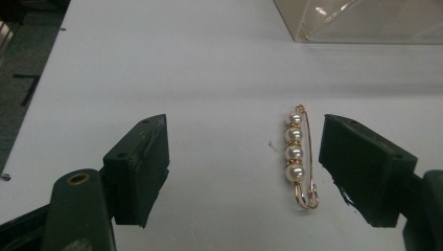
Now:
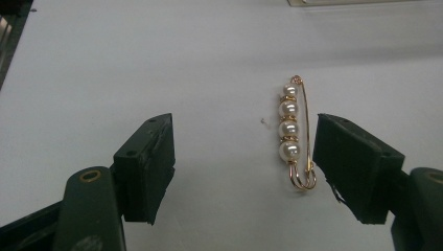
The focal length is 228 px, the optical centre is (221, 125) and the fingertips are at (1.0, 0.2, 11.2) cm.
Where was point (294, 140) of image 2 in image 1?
[299, 163]
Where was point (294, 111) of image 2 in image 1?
[299, 137]
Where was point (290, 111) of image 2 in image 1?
[296, 137]
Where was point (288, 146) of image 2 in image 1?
[294, 169]
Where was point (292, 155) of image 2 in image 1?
[297, 177]
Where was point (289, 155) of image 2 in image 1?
[295, 176]
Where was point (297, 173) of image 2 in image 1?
[302, 193]
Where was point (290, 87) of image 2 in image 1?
[296, 115]
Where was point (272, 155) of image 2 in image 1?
[279, 175]
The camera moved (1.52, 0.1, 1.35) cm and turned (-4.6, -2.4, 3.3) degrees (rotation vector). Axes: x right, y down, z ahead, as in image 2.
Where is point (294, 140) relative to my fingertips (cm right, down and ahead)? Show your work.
In image 1: (299, 163)
Lens distortion: small
Without the rotation = (299, 163) rotated by (4.6, 2.4, -3.3) degrees = (311, 140)
Disparity in x = 311 - 294 = 17 px
Pixels from centre = 311 - 221 = 90 px
Depth = (focal length * move right - pixels from centre * move ahead) / disparity = (228 * 1.52 - 90 * 1.35) / 17 = (346.56 - 121.5) / 17 = 225.06 / 17 = 13.2 cm
Right of the camera = (x - centre x) * depth / focal length = (294 - 221) * 13.2 / 228 = 4.2 cm
Down from the camera = (y - centre y) * depth / focal length = (140 - 125) * 13.2 / 228 = 0.9 cm
From the fingertips = (right, down, depth) - fingertips = (4.2, 0.9, 13.2) - (1.0, 0.2, 11.2) = (3.2, 0.7, 2.0) cm
Would closing now pinch that exact spot? no
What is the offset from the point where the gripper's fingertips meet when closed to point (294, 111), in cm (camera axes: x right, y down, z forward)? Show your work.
In image 1: (299, 137)
Lens distortion: small
Without the rotation = (299, 137) rotated by (4.6, 2.4, -3.3) degrees = (310, 114)
Disparity in x = 310 - 294 = 16 px
Pixels from centre = 310 - 221 = 89 px
Depth = (focal length * move right - pixels from centre * move ahead) / disparity = (228 * 1.52 - 89 * 1.35) / 16 = (346.56 - 120.15) / 16 = 226.41 / 16 = 14.2 cm
Right of the camera = (x - centre x) * depth / focal length = (294 - 221) * 14.2 / 228 = 4.5 cm
Down from the camera = (y - centre y) * depth / focal length = (111 - 125) * 14.2 / 228 = -0.9 cm
From the fingertips = (right, down, depth) - fingertips = (4.5, -0.9, 14.2) - (1.0, 0.2, 11.2) = (3.5, -1.1, 3.0) cm
Would closing now pinch that exact spot? no
